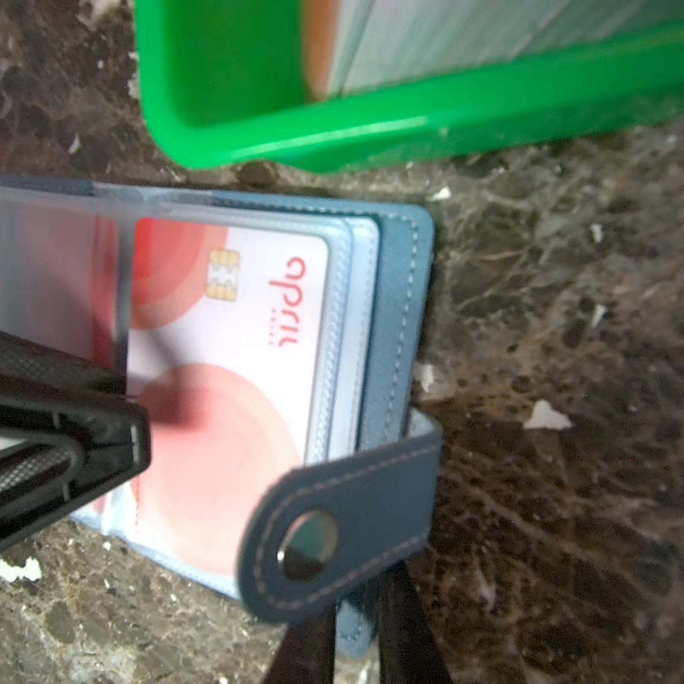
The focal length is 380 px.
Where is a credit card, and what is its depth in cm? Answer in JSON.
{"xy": [227, 286], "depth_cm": 9.6}
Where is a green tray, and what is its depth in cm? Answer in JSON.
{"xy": [227, 110], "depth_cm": 6.7}
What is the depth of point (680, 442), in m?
0.075
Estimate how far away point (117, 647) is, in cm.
13.7
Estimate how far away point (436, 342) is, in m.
0.089
